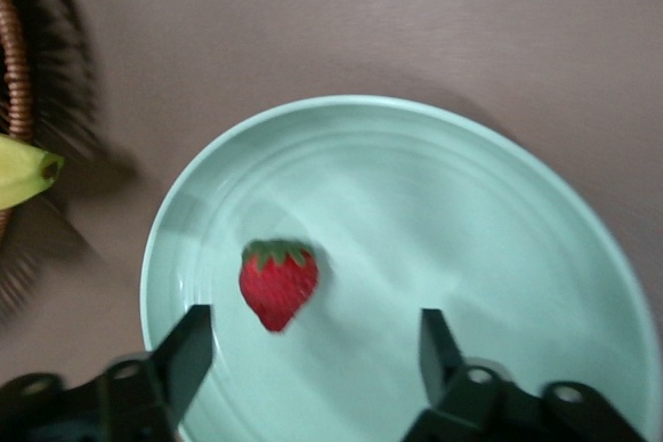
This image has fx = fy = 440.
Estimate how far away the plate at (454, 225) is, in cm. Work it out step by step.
Actual span ≈ 18.3 cm
Edges: (142, 268), (631, 268)
Apparent span = 631 − 142 = 489 px
Depth = focal length × actual span / apparent span = 440 × 18.3 / 489 = 16.5 cm
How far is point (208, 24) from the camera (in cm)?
19.1
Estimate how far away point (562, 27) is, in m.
0.151
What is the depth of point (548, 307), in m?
0.161
